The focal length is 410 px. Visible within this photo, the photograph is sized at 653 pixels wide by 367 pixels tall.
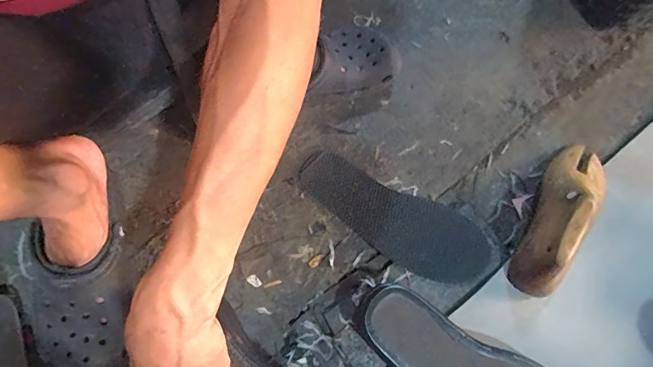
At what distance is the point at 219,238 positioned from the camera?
30.7 centimetres

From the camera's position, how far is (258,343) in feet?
1.636

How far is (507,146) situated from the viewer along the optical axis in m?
0.591

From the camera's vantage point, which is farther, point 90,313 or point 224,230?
point 90,313

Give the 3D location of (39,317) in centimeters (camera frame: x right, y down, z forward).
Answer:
(-32.7, 15.3, 47.2)

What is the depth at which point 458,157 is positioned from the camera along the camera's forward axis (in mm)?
566

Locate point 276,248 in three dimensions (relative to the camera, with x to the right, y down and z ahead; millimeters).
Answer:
(-63, 82, 522)

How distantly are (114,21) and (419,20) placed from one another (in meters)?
0.432

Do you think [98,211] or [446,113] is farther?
[446,113]

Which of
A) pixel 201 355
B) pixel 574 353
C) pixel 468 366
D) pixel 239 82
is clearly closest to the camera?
pixel 239 82

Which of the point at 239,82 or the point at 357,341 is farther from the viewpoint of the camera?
the point at 357,341

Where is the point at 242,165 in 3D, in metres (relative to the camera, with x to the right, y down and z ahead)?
(-0.061, -0.013, 0.302)

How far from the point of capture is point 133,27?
0.393m

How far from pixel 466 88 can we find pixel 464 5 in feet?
0.471

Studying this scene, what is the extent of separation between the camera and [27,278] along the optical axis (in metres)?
0.504

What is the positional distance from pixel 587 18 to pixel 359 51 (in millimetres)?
369

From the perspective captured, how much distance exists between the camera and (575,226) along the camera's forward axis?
0.443 meters

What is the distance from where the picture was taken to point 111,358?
0.446 meters

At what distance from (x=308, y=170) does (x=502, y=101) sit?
0.295 metres

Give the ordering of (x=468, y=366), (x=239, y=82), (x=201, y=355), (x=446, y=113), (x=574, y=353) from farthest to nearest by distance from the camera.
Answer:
(x=446, y=113)
(x=574, y=353)
(x=468, y=366)
(x=201, y=355)
(x=239, y=82)

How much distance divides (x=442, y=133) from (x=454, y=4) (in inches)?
8.60

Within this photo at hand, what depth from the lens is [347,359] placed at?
0.476 meters

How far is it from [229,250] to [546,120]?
484 mm
